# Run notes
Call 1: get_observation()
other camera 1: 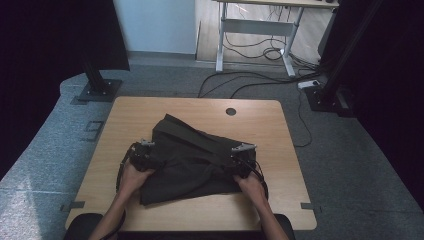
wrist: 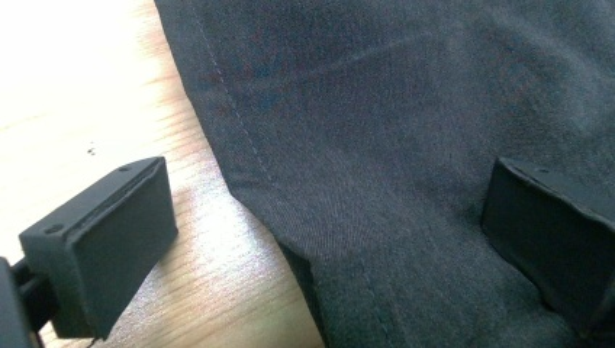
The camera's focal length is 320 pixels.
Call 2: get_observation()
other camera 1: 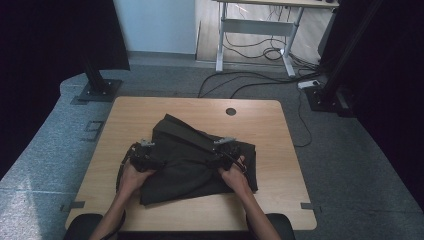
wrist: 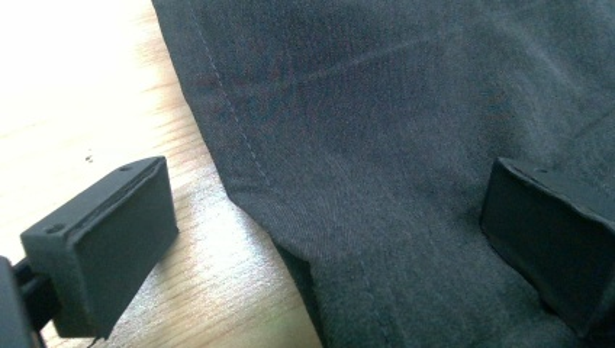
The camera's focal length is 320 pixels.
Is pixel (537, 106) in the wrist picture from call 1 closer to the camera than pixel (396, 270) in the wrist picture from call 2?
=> no
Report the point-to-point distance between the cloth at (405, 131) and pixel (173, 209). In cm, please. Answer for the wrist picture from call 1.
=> approximately 7.4 centimetres
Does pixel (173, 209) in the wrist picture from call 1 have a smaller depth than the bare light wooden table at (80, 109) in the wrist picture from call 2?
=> yes
